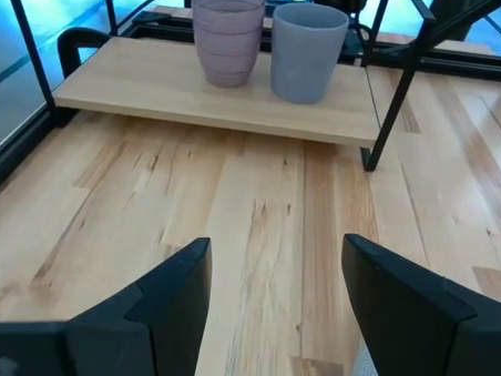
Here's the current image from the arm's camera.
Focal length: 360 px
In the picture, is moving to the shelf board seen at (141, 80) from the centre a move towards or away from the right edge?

away from

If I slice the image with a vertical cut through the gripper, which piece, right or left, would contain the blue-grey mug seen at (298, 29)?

right

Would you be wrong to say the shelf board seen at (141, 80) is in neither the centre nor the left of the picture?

yes

